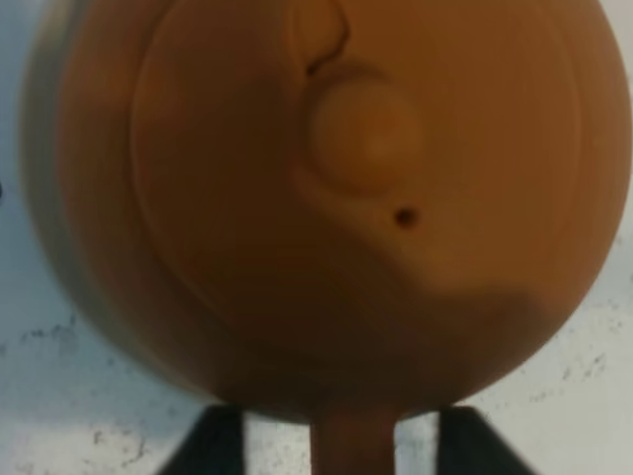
Q: What's the distance from my viewpoint to the spot at pixel (x=177, y=395)? Answer in centimetres. Round it.
A: 16 centimetres
Q: Tell me how far into the scene the spot at pixel (x=109, y=470) sits, measured from the camera. Answer in centimetres. Round it.
A: 16 centimetres
Q: how far away is the spot at pixel (x=572, y=454) from the camera in this shot
Answer in centimetres. Round it.
A: 17 centimetres
Q: Work out how far the spot at pixel (x=137, y=363) is from the camera's viewpoint. Answer in centimetres. Round it.
A: 16 centimetres
